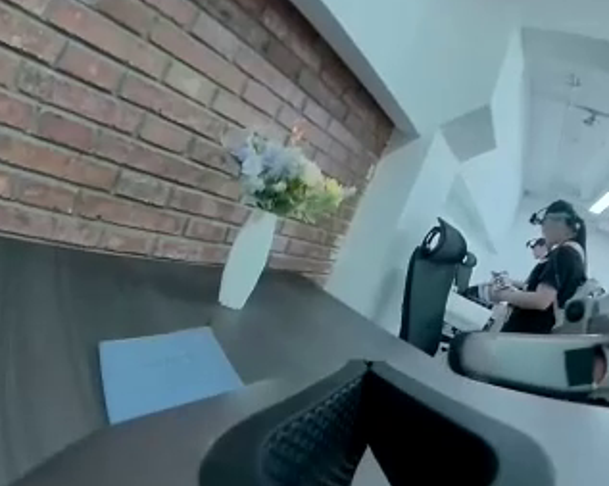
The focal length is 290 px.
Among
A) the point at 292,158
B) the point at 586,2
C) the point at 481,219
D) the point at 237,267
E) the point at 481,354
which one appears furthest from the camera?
the point at 481,219

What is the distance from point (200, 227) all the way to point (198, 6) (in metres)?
0.489

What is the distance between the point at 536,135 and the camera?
9.743ft

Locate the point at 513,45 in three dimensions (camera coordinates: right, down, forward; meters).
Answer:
(0.861, -0.859, 0.878)

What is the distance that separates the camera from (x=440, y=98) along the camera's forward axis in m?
0.984

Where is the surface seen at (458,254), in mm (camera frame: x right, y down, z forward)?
(653, 55, 1129)

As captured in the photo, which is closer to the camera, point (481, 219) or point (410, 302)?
point (410, 302)

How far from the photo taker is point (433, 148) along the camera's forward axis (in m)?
1.027

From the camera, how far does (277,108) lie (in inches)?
28.34

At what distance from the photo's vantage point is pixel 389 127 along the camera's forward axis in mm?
1085

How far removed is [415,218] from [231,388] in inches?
39.07

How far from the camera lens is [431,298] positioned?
1.088 m

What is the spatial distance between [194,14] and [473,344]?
0.696 m

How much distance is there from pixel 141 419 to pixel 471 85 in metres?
1.299

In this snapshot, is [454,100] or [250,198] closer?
[250,198]

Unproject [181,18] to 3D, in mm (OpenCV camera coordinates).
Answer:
(-258, -429, 474)

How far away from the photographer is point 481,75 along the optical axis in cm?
88.7

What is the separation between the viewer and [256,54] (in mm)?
614

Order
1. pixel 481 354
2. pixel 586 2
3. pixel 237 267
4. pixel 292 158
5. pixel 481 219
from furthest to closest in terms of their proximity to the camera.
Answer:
1. pixel 481 219
2. pixel 586 2
3. pixel 237 267
4. pixel 292 158
5. pixel 481 354

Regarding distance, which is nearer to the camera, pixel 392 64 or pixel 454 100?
pixel 392 64

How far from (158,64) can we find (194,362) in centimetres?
52.9

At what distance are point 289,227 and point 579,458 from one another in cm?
92.2

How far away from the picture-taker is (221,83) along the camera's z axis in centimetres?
59.7
